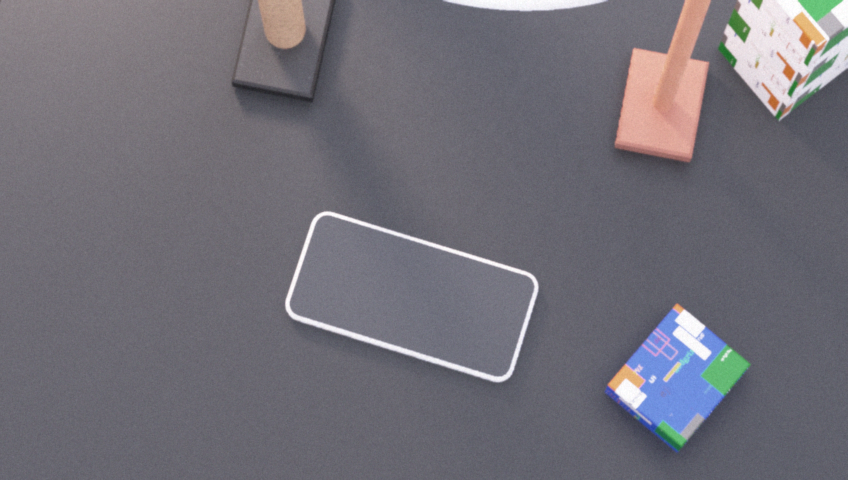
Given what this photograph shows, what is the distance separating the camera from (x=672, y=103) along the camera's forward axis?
1580mm

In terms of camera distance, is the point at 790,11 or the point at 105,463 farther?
the point at 105,463

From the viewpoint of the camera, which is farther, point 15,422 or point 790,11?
point 15,422

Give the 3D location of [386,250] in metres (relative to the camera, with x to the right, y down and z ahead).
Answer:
(-0.025, 0.007, 1.578)

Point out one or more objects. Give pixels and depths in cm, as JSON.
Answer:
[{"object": "phone", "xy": [412, 296], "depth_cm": 157.1}]

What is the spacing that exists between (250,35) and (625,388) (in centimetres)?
34.9

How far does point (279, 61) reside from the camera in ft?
5.25

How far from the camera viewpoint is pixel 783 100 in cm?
156.8

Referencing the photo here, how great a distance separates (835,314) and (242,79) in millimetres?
427

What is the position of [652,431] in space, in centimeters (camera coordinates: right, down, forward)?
(15.0, 12.6, 155.6)

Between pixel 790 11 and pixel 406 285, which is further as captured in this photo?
pixel 406 285

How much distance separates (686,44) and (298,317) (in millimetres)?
322

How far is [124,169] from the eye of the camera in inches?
62.95

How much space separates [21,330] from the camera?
5.165 feet

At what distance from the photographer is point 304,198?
1.59m

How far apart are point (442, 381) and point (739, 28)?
303 millimetres

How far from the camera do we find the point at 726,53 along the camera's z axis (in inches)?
63.25

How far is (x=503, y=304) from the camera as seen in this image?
5.149ft
